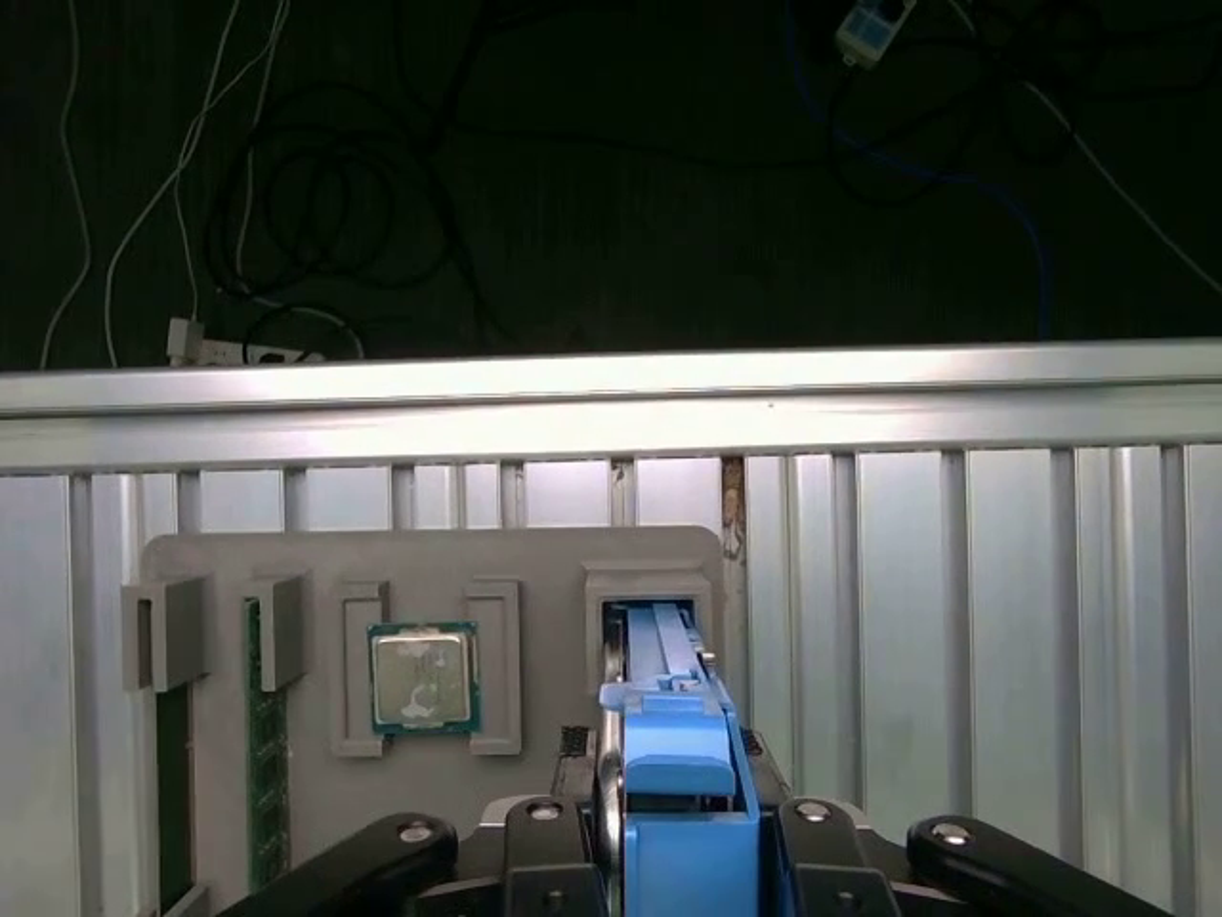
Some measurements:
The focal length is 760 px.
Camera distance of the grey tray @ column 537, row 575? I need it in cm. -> 26.5 cm
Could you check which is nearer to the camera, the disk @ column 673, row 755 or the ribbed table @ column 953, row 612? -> The disk
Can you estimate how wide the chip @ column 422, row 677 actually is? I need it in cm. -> 3.6 cm
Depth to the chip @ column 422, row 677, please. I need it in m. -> 0.254 m
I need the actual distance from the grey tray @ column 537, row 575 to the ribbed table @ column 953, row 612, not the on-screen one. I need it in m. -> 0.151 m
